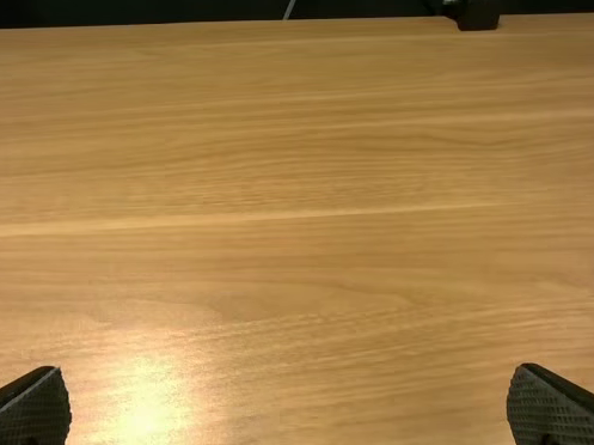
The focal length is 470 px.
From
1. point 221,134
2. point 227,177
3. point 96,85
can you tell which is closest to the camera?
point 227,177

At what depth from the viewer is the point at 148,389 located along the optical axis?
0.22 meters

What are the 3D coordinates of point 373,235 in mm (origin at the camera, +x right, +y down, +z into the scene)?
(48, 8, 299)

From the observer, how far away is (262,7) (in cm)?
60.7

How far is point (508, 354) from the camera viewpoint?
23.7 centimetres

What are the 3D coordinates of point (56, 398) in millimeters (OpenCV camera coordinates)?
(-40, 30, 76)

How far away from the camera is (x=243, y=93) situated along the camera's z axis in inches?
17.05

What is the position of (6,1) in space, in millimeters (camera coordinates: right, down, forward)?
(-353, -268, 558)

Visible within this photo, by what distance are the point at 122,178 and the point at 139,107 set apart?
4.13 inches

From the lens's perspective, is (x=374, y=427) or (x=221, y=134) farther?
(x=221, y=134)

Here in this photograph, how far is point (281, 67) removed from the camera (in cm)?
47.5

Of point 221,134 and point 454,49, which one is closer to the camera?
point 221,134

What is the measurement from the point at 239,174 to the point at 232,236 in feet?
0.21

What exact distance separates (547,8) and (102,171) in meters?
0.60

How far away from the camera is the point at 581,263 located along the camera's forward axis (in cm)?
28.5

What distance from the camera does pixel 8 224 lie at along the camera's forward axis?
0.981ft

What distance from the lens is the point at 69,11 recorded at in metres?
0.57

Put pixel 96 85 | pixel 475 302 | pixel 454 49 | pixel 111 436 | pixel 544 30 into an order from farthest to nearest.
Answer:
pixel 544 30, pixel 454 49, pixel 96 85, pixel 475 302, pixel 111 436

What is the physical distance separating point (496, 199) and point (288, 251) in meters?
0.15

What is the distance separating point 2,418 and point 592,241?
32.9 centimetres

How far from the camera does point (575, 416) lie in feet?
0.22

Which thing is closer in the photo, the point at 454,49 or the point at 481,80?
the point at 481,80

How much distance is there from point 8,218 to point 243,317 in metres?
0.18
